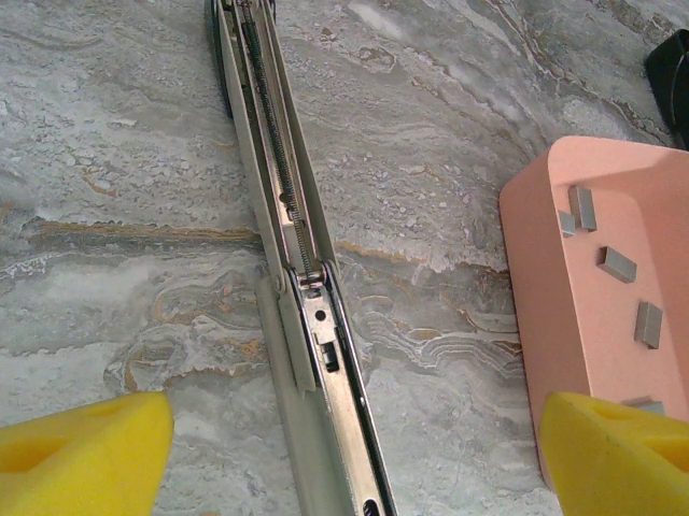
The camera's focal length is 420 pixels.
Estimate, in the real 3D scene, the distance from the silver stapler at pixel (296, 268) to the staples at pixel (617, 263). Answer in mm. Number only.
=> 200
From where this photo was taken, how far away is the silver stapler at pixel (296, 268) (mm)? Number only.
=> 160
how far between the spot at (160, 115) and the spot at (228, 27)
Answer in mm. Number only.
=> 48
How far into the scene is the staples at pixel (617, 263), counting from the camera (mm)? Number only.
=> 249
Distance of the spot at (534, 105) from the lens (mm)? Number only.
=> 265
